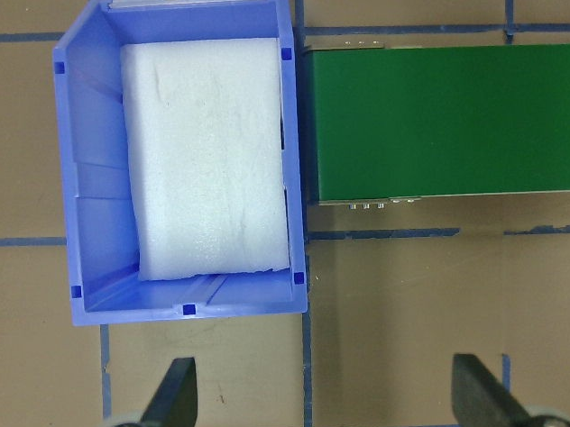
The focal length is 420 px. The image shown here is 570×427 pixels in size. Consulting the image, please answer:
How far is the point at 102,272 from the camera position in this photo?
1.288 ft

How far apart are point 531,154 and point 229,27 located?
1.112ft

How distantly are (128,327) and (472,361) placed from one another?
0.448 m

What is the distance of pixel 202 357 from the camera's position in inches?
19.64

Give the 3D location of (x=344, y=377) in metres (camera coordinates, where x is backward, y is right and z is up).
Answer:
(-0.500, 0.071, -0.196)

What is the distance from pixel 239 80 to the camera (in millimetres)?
458

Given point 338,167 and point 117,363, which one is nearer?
point 338,167

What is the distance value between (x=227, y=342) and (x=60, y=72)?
33.2 centimetres

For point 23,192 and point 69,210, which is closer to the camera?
point 69,210

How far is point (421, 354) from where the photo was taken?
1.639 ft

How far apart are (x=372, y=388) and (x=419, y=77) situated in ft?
1.174

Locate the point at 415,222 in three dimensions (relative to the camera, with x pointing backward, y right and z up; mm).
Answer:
(-494, 154, -10)

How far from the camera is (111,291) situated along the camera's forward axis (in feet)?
1.325

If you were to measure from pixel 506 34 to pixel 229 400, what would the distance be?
543 millimetres

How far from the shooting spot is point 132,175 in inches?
18.06

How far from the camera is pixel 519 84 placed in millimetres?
421

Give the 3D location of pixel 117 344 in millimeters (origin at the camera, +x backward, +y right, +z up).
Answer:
(-499, -199, -156)

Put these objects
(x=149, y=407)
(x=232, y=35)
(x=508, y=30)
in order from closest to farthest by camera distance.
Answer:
(x=149, y=407) → (x=232, y=35) → (x=508, y=30)

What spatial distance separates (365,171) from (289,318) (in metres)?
0.200

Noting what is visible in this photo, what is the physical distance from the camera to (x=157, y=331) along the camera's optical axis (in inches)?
19.60

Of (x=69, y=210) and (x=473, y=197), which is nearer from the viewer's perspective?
(x=69, y=210)

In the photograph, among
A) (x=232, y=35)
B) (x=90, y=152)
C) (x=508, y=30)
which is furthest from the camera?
(x=508, y=30)

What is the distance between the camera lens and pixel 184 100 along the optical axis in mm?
458
